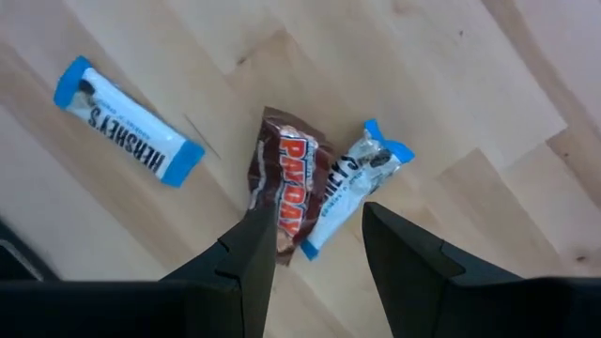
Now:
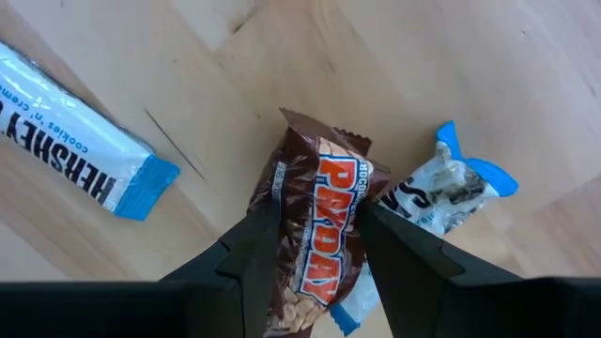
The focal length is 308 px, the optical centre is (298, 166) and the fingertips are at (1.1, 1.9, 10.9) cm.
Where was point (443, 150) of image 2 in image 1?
[365, 133]
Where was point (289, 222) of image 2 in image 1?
[269, 181]
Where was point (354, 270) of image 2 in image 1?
[313, 216]
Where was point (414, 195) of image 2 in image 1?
[348, 161]
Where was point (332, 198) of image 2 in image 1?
[290, 164]
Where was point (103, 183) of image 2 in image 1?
[157, 159]
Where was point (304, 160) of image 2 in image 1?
[271, 139]
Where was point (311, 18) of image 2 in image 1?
[286, 55]
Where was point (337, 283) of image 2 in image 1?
[299, 223]
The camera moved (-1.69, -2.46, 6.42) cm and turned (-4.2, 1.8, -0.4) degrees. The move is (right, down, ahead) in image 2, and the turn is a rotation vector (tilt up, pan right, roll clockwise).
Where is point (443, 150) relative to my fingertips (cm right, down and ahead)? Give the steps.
Same point in image 1: (365, 133)
Lens distortion: small
With the camera's turn undone = (365, 133) rotated by (4.2, -1.8, 0.4) degrees = (356, 111)
Disparity in x = 356 - 443 = -87 px
Pixels from centre = 356 - 298 = 58 px
Depth = (focal length * move right - pixels from centre * move ahead) / disparity = (308 * (-1.69) - 58 * 6.42) / (-87) = (-520.52 - 372.36) / (-87) = -892.88 / (-87) = 10.3 cm
Right of the camera = (x - centre x) * depth / focal length = (443 - 298) * 10.3 / 308 = 4.8 cm
Down from the camera = (y - centre y) * depth / focal length = (150 - 166) * 10.3 / 308 = -0.5 cm
From the fingertips = (right, down, depth) - fingertips = (4.8, -0.5, 10.3) - (1.1, 1.9, 10.9) = (3.7, -2.4, -0.6) cm
Between the fingers? no
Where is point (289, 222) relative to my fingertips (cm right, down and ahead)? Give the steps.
Same point in image 1: (269, 181)
Lens distortion: small
With the camera's turn undone = (269, 181) rotated by (4.2, -1.8, 0.4) degrees = (259, 158)
Disparity in y = 158 - 222 = -64 px
Pixels from centre = 158 - 166 = -8 px
Depth = (focal length * move down - pixels from centre * move ahead) / disparity = (308 * (-2.46) - (-8) * 6.42) / (-64) = (-757.68 - (-51.36)) / (-64) = -706.32 / (-64) = 11.0 cm
Right of the camera = (x - centre x) * depth / focal length = (289 - 298) * 11.0 / 308 = -0.3 cm
Down from the camera = (y - centre y) * depth / focal length = (222 - 166) * 11.0 / 308 = 2.0 cm
From the fingertips = (right, down, depth) - fingertips = (-0.3, 2.0, 11.0) - (1.1, 1.9, 10.9) = (-1.4, 0.1, 0.1) cm
Between the fingers? yes
